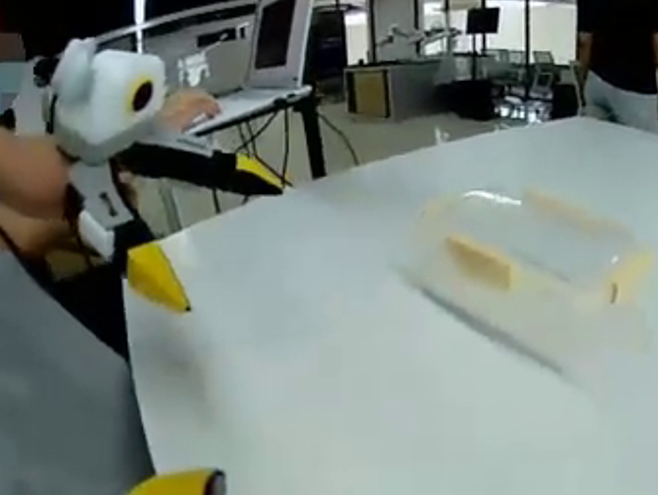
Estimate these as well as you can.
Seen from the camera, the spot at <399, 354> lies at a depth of 29 centimeters.
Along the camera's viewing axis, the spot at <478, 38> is 457 centimeters out.
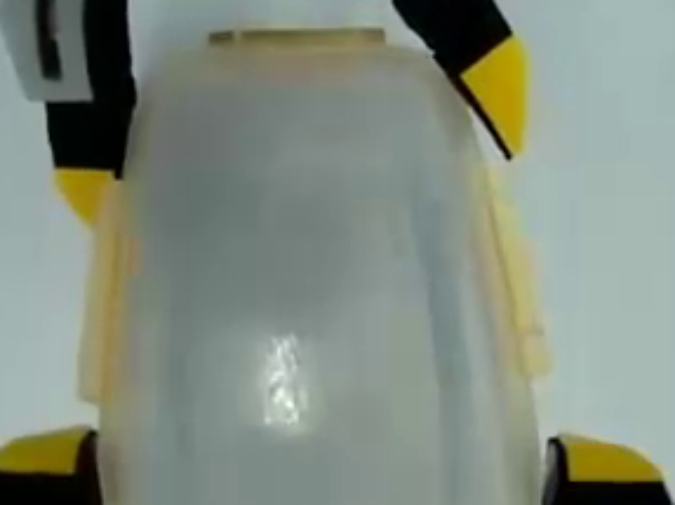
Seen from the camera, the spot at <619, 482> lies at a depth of 8 centimeters.
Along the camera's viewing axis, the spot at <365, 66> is 15 centimeters out.
